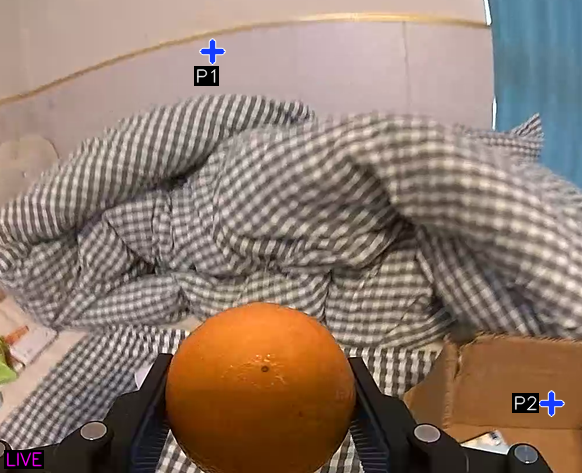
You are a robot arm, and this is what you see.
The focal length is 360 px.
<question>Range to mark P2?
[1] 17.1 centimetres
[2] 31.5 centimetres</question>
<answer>[2] 31.5 centimetres</answer>
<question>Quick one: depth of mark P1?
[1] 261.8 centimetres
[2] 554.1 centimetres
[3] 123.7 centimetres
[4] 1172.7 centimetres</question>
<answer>[3] 123.7 centimetres</answer>
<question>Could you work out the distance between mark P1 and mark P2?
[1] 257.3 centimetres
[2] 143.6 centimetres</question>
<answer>[2] 143.6 centimetres</answer>
